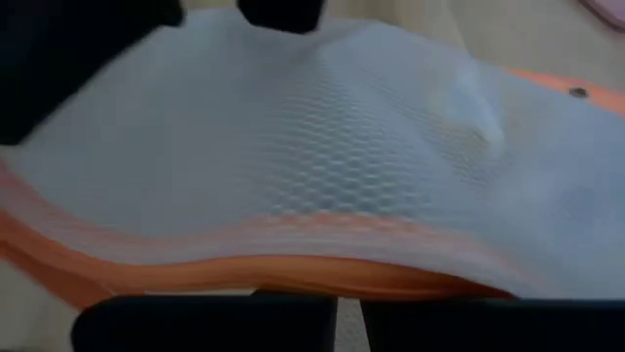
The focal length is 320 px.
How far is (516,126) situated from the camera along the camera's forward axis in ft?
0.639

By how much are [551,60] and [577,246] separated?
5.73 inches

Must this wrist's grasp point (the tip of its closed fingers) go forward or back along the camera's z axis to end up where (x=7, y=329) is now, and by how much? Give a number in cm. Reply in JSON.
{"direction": "forward", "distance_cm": 4.5}

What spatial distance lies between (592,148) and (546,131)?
0.025 metres

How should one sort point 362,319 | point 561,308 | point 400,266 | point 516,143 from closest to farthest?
point 561,308 < point 400,266 < point 362,319 < point 516,143

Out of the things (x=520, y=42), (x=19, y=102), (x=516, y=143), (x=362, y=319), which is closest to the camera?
(x=19, y=102)

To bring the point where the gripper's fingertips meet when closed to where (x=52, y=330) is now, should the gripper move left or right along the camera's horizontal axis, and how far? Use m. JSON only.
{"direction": "left", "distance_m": 0.138}

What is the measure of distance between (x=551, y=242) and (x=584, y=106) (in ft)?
0.356

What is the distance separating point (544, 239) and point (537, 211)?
1.6 centimetres

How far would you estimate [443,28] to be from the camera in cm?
25.0

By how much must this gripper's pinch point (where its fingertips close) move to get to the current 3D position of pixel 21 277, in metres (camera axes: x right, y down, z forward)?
(-0.165, 0.034, 0.057)

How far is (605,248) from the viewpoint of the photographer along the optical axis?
152 mm

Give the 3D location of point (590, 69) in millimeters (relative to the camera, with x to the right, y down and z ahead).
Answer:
(192, -75, 220)

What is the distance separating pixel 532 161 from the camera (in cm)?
18.0

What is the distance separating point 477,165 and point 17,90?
0.199 meters

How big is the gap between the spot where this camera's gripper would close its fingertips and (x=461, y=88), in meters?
0.153

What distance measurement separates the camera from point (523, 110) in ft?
0.661

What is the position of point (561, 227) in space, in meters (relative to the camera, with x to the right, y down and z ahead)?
(0.124, 0.025, 0.158)

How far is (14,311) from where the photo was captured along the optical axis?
15.8 cm

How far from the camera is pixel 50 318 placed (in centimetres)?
15.5

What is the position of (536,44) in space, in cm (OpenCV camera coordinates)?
(16.6, -9.9, 23.6)

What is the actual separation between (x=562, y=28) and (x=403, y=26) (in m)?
0.121

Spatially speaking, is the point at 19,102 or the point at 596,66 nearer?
the point at 19,102

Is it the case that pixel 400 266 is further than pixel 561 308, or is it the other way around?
pixel 400 266

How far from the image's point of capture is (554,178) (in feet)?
0.570

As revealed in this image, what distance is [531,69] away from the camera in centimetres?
22.2

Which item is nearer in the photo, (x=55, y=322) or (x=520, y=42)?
(x=55, y=322)
